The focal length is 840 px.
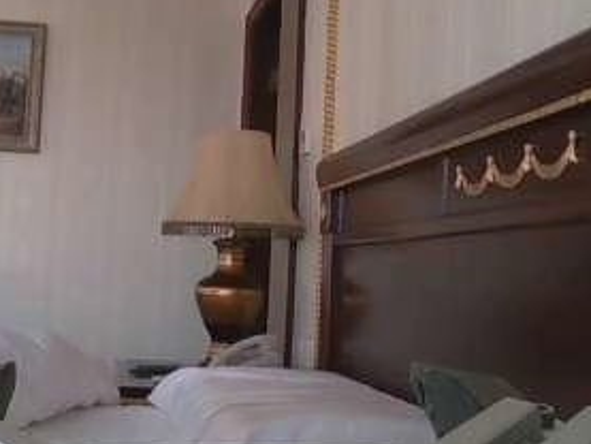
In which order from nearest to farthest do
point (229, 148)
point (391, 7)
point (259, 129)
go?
point (391, 7) → point (229, 148) → point (259, 129)

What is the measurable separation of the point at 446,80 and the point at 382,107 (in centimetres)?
36.3

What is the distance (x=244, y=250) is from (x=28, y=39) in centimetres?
178.0

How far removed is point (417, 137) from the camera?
1.53m

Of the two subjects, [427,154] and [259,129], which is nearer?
[427,154]

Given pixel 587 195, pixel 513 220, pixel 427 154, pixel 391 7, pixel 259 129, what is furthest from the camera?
pixel 259 129

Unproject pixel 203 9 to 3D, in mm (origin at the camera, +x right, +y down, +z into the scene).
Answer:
(-435, -1000, 3869)

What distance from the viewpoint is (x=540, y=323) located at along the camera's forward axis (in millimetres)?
1138

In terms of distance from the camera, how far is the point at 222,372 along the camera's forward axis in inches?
68.03

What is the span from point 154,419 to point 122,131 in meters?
2.29

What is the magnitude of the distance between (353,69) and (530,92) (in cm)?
108.2

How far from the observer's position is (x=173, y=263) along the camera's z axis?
3773 millimetres

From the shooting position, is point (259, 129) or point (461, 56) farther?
point (259, 129)

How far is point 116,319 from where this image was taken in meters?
3.70

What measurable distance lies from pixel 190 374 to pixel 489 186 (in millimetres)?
779

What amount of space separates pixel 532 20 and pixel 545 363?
0.50 m

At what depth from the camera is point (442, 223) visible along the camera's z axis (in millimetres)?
1442

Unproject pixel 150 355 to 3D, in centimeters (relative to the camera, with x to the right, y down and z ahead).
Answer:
(-65.8, 59.9, 372.7)

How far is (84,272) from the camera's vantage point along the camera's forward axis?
368.1 cm

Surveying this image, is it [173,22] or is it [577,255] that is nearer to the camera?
[577,255]

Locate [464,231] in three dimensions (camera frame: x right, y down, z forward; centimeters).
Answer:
(26.0, 1.4, 137.0)

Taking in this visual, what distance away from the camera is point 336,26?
2.36 meters

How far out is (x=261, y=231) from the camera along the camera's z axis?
2465 millimetres
